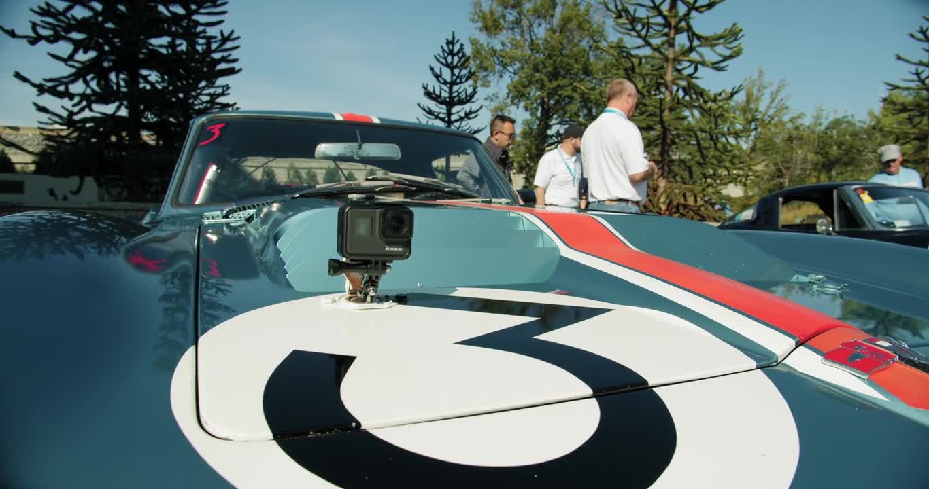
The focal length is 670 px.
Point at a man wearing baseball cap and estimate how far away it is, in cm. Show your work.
Location: (561, 172)
Endpoints: (553, 204), (573, 124)
Span in pixels = √((573 - 553)² + (204 - 124)²) = 82 px
Real span ≈ 61.3 cm
Depth = focal length × real span / span in pixels = 670 × 61.3 / 82 = 500.9 cm
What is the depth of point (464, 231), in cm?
179.8
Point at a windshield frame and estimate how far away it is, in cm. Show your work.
Location: (296, 117)
Endpoints: (177, 164), (477, 139)
Span in pixels = √((477 - 177)² + (164 - 139)²) = 301 px
Real span ≈ 115.0 cm
Depth = focal length × real span / span in pixels = 670 × 115.0 / 301 = 256.0 cm
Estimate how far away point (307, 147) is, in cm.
269.8
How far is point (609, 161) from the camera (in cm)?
376.5
